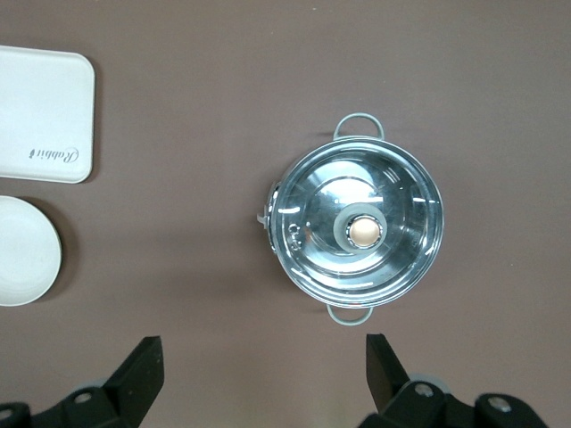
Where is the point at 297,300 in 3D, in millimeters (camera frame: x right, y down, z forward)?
(18, 156, 631)

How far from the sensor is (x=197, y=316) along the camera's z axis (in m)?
0.637

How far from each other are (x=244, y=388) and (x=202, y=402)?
0.085 m

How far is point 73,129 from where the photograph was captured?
599 millimetres

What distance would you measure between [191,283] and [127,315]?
0.449 ft

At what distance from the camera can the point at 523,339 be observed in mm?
632

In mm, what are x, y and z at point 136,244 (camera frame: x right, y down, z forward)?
(-274, 53, 624)

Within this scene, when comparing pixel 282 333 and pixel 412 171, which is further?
pixel 282 333

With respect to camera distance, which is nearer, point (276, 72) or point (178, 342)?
point (276, 72)

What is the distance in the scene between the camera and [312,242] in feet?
1.870

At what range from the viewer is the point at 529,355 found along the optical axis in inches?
24.99

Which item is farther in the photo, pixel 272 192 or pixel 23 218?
pixel 23 218

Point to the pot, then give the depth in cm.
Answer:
[358,233], 43.1 cm

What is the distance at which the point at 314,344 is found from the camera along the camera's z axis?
0.639 metres

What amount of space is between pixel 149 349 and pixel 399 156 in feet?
1.405

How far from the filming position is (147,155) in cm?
60.6

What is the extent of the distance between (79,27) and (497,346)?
0.935m

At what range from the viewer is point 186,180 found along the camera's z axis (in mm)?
610
